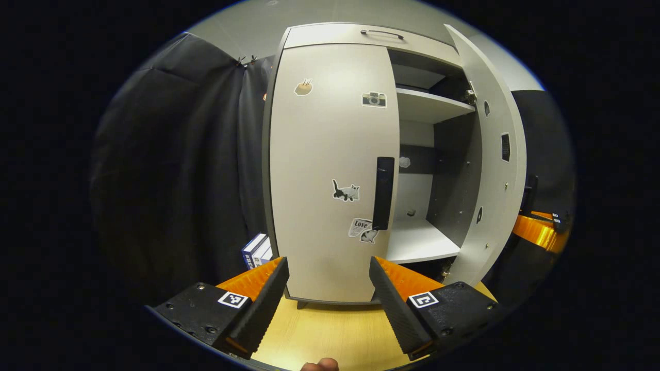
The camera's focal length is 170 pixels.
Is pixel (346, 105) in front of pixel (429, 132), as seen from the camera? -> yes
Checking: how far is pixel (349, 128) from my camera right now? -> Around 11.5 in.
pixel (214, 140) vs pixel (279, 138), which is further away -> Pixel (214, 140) is deeper.
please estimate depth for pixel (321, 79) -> About 10.7 in from the camera.
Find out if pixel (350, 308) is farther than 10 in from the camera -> yes
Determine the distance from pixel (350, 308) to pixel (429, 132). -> Best guess: 31.2 in.
